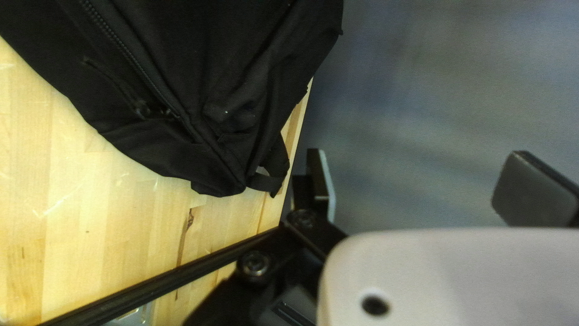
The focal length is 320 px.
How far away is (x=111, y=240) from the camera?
0.36m

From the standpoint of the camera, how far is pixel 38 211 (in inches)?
11.51

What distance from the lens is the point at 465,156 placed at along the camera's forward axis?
648mm

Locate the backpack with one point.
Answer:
(199, 90)

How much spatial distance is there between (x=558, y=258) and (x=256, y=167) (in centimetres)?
35.5

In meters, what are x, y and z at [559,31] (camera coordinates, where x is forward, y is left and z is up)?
(0.571, -0.495, 0.231)

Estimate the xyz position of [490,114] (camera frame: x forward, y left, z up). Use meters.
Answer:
(0.626, -0.406, 0.090)

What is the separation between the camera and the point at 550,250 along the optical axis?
7.4 centimetres

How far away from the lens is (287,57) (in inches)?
15.40

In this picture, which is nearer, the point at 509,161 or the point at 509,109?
the point at 509,161

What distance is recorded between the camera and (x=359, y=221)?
763mm

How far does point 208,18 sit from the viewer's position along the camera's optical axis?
11.89 inches

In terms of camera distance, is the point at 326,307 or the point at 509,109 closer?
the point at 326,307

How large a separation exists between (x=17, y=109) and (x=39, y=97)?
0.02m

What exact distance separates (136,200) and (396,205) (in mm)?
553

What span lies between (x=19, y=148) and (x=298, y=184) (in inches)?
10.49

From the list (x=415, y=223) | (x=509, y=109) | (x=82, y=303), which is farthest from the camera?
(x=415, y=223)

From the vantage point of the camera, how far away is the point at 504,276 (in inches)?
2.66
